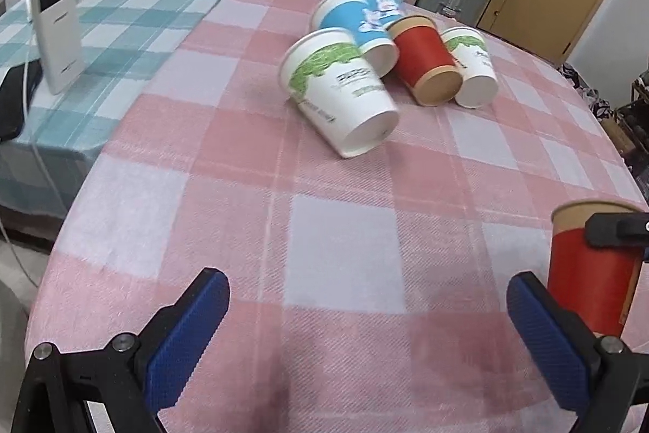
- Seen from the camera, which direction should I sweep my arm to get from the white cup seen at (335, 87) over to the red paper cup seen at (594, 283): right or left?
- Right.
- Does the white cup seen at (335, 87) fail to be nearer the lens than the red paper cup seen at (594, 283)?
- Yes.
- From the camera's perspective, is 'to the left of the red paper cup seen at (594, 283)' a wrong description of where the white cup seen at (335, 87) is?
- No.
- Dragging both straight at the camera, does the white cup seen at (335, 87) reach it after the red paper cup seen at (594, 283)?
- Yes.
